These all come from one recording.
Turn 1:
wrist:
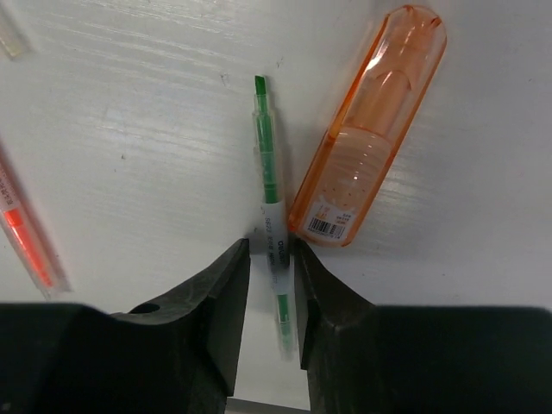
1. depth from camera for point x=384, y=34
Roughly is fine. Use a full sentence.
Point x=384, y=34 is at a depth of 97 mm.
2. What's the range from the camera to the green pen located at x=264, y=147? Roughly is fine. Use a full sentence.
In this image, the depth of the green pen located at x=264, y=147 is roughly 122 mm.
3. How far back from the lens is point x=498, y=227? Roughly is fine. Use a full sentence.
The camera sees point x=498, y=227 at a depth of 136 mm.
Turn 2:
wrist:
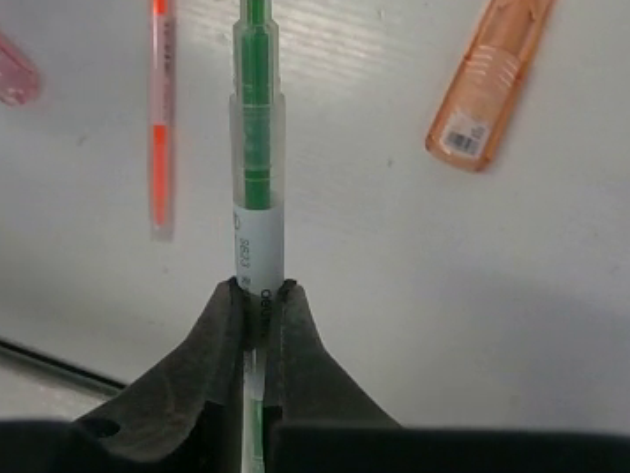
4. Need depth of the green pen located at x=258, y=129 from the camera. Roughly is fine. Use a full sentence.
The distance from the camera to the green pen located at x=258, y=129 is 126 mm.
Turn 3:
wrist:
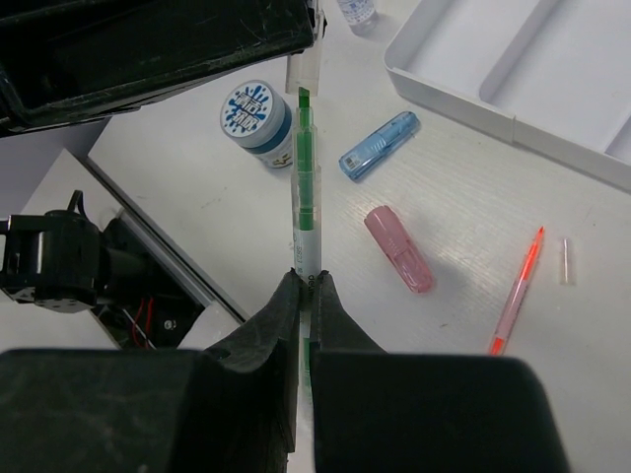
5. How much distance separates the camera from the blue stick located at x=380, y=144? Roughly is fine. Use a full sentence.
The blue stick located at x=380, y=144 appears at a camera distance of 366 mm.
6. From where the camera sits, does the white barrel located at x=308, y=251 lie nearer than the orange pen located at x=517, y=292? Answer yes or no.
yes
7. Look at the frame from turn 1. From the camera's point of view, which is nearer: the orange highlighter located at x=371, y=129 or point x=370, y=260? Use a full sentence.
Looking at the orange highlighter located at x=371, y=129 and point x=370, y=260, what sits nearer the lens is the orange highlighter located at x=371, y=129.
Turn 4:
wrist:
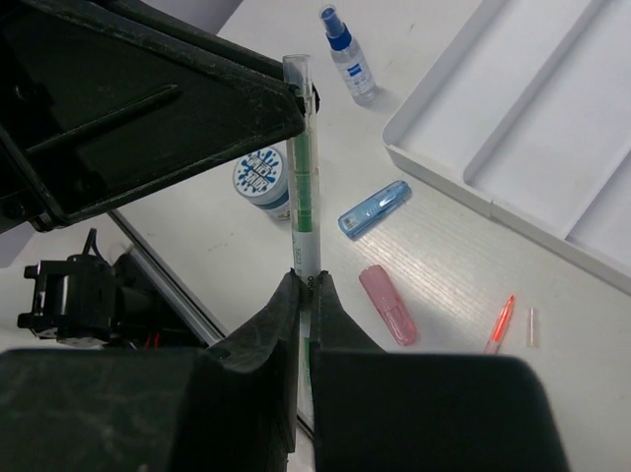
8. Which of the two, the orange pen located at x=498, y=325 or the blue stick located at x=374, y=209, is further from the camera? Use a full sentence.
As for the orange pen located at x=498, y=325 and the blue stick located at x=374, y=209, the farther away is the blue stick.
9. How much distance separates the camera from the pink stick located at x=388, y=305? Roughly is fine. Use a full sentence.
The z-distance from the camera to the pink stick located at x=388, y=305 is 378 mm.
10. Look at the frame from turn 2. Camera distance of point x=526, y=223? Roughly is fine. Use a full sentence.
Point x=526, y=223 sits 289 mm from the camera.
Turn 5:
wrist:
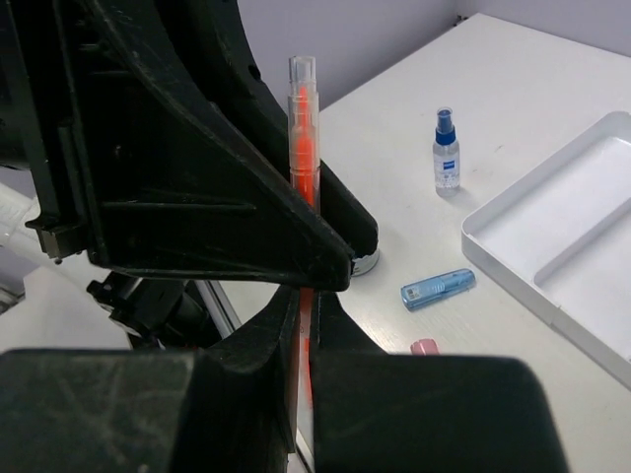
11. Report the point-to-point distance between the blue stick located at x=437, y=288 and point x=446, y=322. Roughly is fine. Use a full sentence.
A string stretched from the blue stick located at x=437, y=288 to point x=446, y=322 would measure 39 mm.
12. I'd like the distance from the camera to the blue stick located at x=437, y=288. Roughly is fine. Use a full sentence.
The blue stick located at x=437, y=288 is at a depth of 436 mm.
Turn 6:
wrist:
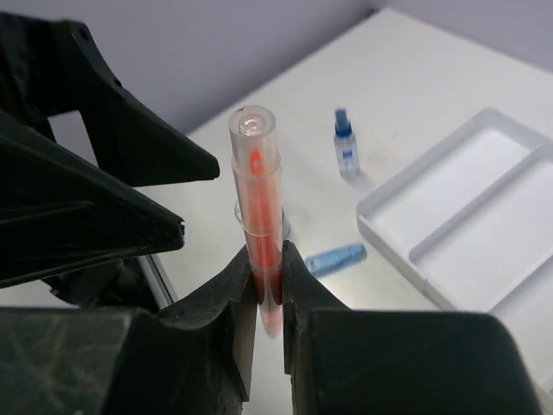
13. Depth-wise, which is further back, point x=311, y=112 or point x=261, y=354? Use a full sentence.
In terms of distance to the camera, between point x=311, y=112 and point x=261, y=354 the larger belongs to point x=311, y=112.
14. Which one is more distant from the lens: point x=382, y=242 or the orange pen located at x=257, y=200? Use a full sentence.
Of point x=382, y=242 and the orange pen located at x=257, y=200, the more distant from the viewpoint is point x=382, y=242.
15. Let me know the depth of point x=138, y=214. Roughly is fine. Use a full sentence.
In camera coordinates, point x=138, y=214 has a depth of 133 mm.
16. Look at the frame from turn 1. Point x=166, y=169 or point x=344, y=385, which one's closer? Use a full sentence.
For point x=344, y=385 versus point x=166, y=169, closer to the camera is point x=344, y=385.
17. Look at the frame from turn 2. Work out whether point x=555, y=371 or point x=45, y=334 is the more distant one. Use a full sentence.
As for point x=555, y=371 and point x=45, y=334, the farther away is point x=45, y=334.
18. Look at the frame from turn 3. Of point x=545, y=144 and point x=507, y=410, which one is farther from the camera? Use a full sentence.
Depth comparison of point x=507, y=410 and point x=545, y=144: the farther is point x=545, y=144.
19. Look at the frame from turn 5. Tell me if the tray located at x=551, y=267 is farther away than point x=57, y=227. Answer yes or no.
yes
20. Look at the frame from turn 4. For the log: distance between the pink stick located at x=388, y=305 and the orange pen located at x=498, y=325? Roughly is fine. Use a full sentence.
The distance from the pink stick located at x=388, y=305 to the orange pen located at x=498, y=325 is 100 mm.
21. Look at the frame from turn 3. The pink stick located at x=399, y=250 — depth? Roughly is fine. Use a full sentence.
The pink stick located at x=399, y=250 lies at roughly 333 mm from the camera.
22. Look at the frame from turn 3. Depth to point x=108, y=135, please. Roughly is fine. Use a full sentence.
The distance between the lens and point x=108, y=135 is 571 mm.
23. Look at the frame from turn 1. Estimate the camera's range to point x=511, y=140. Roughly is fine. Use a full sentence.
The estimated depth of point x=511, y=140 from the camera is 117 mm.
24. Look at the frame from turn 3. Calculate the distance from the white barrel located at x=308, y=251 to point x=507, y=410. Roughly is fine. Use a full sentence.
The distance separating the white barrel located at x=308, y=251 and point x=507, y=410 is roughly 106 mm.
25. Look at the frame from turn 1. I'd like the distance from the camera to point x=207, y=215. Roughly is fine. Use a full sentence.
From the lens, point x=207, y=215 is about 142 mm away.
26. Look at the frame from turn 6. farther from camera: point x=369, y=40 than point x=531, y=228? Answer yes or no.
yes
